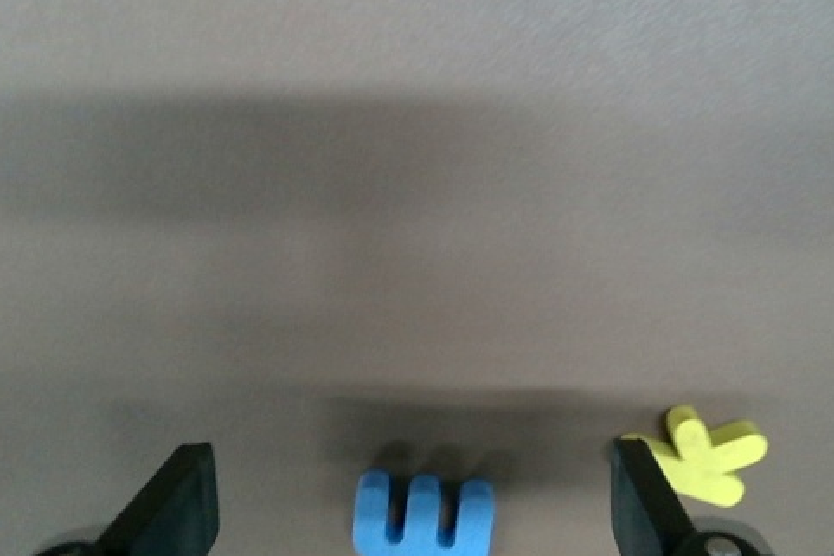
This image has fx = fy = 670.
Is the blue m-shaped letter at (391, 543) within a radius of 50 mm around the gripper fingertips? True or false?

True.

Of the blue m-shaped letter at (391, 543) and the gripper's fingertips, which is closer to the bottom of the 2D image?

The blue m-shaped letter at (391, 543).

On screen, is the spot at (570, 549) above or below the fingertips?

Below.

